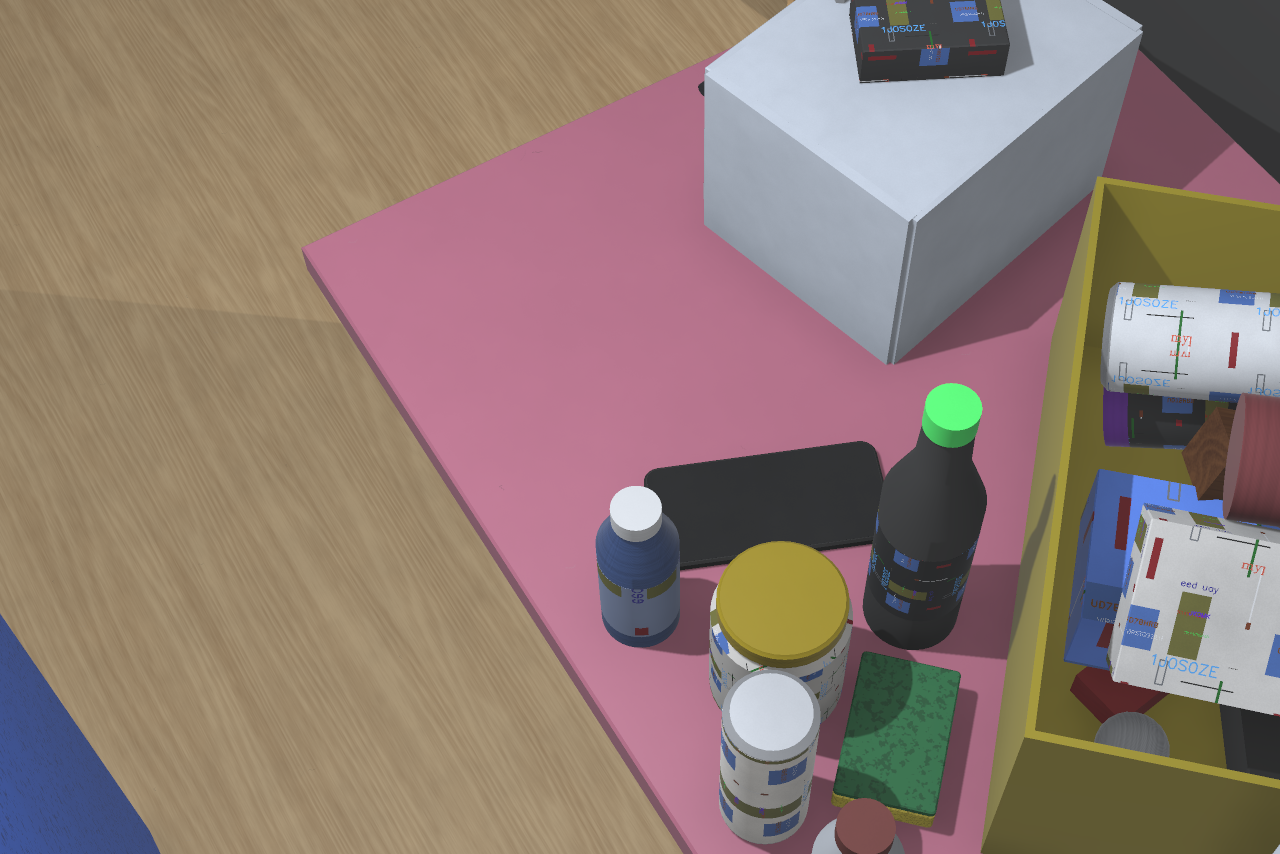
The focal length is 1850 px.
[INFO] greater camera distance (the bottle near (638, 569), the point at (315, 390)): the point at (315, 390)
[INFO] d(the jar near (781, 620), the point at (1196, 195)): 37.1 cm
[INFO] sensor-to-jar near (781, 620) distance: 104.5 cm
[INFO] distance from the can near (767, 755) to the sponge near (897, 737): 14.6 cm
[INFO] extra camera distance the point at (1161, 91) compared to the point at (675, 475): 18.4 cm
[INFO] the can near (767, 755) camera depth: 97.8 cm
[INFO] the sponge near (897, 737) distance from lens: 109.6 cm
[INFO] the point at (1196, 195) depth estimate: 112.8 cm
